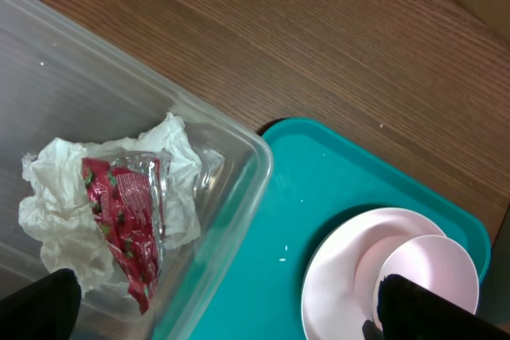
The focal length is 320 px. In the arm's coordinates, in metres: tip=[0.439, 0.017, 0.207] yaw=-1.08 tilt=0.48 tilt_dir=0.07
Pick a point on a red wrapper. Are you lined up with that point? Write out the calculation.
Red wrapper: pixel (125, 180)
Going straight down, the gripper lands at: (186, 209)
Gap right in the image ≈ -0.047 m
Gap up in the image ≈ 0.026 m
Image right, in the arm's axes = (cos(yaw), sin(yaw)) = (cos(-1.08), sin(-1.08)) = (0.471, -0.882)
Image up, in the arm's axes = (-sin(yaw), cos(yaw)) = (0.882, 0.471)
Move = gap right × image right + gap up × image up = -0.047 × (0.471, -0.882) + 0.026 × (0.882, 0.471) = (0.001, 0.054) m
Goal = tip + move = (0.439, 0.017) + (0.001, 0.054) = (0.440, 0.071) m
Length of the move = √(0.001² + 0.054²) = 0.054 m
Lined up (within 0.02 m)? 0.054 ≥ 0.02, so no
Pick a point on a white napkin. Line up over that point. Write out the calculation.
White napkin: pixel (56, 218)
Going straight down, the gripper lands at: (186, 209)
Gap right in the image ≈ -0.101 m
Gap up in the image ≈ -0.005 m
Image right, in the arm's axes = (cos(yaw), sin(yaw)) = (cos(-1.08), sin(-1.08)) = (0.471, -0.882)
Image up, in the arm's axes = (-sin(yaw), cos(yaw)) = (0.882, 0.471)
Move = gap right × image right + gap up × image up = -0.101 × (0.471, -0.882) + (-0.005) × (0.882, 0.471) = (-0.052, 0.087) m
Goal = tip + move = (0.439, 0.017) + (-0.052, 0.087) = (0.387, 0.104) m
Length of the move = √((-0.052)² + 0.087²) = 0.101 m
Lined up already (within 0.02 m)? 0.101 ≥ 0.02, so no
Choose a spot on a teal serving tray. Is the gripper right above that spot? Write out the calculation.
Teal serving tray: pixel (333, 182)
Going straight down, the gripper lands at: (186, 209)
Gap right in the image ≈ 0.155 m
Gap up in the image ≈ 0.021 m
Image right, in the arm's axes = (cos(yaw), sin(yaw)) = (cos(-1.08), sin(-1.08)) = (0.471, -0.882)
Image up, in the arm's axes = (-sin(yaw), cos(yaw)) = (0.882, 0.471)
Move = gap right × image right + gap up × image up = 0.155 × (0.471, -0.882) + 0.021 × (0.882, 0.471) = (0.092, -0.127) m
Goal = tip + move = (0.439, 0.017) + (0.092, -0.127) = (0.531, -0.110) m
Length of the move = √(0.092² + (-0.127)²) = 0.157 m
Lined up (within 0.02 m)? 0.157 ≥ 0.02, so no
